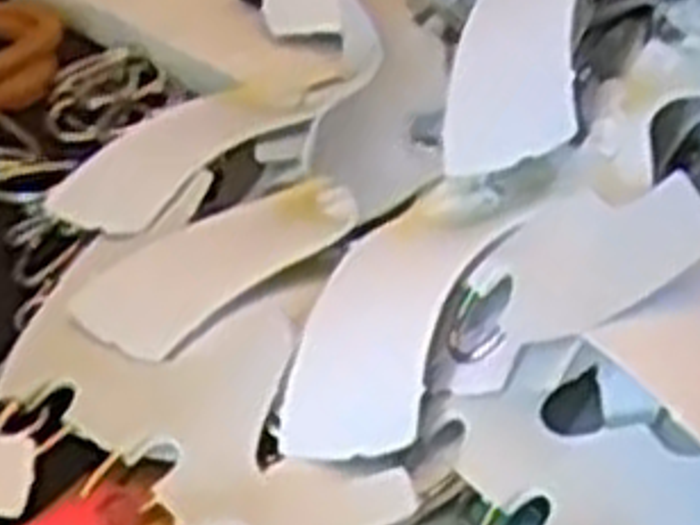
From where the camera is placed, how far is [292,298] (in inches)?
16.26

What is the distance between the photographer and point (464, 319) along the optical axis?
395 mm

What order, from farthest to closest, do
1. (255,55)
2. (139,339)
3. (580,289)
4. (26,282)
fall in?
(255,55) > (26,282) > (139,339) > (580,289)

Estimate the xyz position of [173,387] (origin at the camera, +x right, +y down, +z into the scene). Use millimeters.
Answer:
(-46, 33, 409)

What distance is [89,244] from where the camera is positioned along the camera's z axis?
46.1 cm

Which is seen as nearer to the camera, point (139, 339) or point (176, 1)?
point (139, 339)

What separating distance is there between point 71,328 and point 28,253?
0.06 metres

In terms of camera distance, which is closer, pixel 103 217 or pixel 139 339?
pixel 139 339

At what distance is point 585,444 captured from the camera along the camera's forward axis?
37.3 cm

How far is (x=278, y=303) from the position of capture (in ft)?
1.35

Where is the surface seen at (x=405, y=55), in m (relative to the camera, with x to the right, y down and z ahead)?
(0.015, -0.056, 0.414)

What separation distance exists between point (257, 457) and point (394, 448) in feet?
0.12

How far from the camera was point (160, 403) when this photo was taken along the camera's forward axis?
0.41 m

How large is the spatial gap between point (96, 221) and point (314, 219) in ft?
0.23

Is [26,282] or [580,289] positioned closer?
[580,289]

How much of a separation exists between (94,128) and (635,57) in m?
0.21

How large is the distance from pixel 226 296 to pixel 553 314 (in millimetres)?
98

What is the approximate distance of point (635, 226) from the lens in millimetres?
355

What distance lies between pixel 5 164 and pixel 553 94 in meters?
0.21

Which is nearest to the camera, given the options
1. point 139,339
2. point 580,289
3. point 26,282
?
point 580,289

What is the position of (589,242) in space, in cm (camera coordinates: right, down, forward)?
(5.8, -0.5, 36.4)

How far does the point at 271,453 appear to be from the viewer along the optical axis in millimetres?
396

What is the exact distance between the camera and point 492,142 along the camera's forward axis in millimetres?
379
